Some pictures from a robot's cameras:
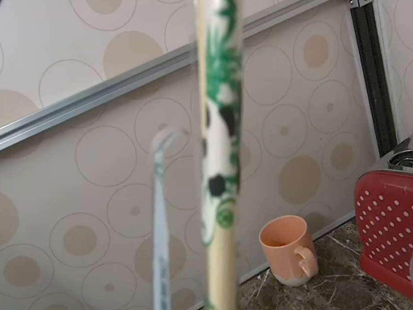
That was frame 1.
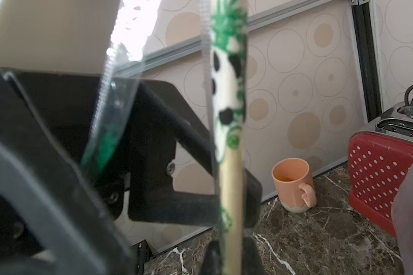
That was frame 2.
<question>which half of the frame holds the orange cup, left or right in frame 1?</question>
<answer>right</answer>
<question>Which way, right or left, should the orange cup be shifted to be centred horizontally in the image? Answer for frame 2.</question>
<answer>left</answer>
